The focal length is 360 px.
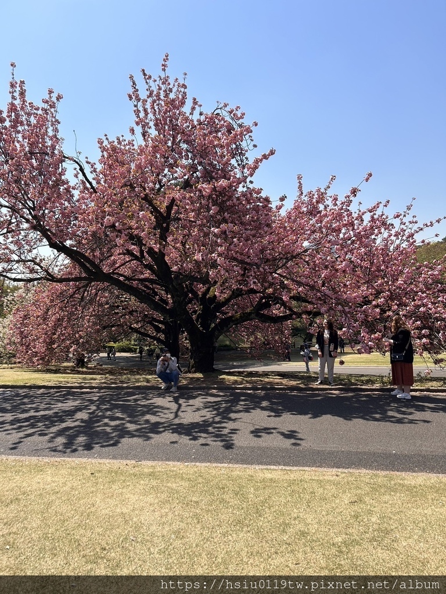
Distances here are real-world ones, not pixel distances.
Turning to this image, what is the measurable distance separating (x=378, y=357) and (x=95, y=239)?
2124cm

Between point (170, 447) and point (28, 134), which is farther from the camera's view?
point (28, 134)

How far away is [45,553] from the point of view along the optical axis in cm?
276

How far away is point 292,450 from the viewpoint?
515cm

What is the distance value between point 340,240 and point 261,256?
2.83m

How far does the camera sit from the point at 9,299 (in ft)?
73.5

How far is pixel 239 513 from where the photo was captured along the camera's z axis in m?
3.29

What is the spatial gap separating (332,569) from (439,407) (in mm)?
6354

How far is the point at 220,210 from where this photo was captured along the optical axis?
1037 centimetres

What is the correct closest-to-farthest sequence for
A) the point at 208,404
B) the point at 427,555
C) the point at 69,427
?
the point at 427,555 < the point at 69,427 < the point at 208,404

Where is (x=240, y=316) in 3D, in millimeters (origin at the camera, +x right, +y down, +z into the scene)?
(709, 779, 14297)

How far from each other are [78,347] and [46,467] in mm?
14223

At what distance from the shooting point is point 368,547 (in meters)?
2.72

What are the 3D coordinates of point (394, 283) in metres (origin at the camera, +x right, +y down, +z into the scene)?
(5.39, -0.43, 11.25)

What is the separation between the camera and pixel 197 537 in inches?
115

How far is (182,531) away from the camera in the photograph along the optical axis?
3014mm

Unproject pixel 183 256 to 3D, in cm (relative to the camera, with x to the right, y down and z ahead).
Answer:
(-125, -131, 1139)

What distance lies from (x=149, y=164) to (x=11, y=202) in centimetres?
452

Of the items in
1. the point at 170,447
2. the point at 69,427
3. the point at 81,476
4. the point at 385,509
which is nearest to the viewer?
the point at 385,509

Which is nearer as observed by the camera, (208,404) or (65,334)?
(208,404)

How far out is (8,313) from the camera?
1111 inches

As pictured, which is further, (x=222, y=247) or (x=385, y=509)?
(x=222, y=247)

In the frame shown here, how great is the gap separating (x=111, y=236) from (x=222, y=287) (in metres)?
4.37
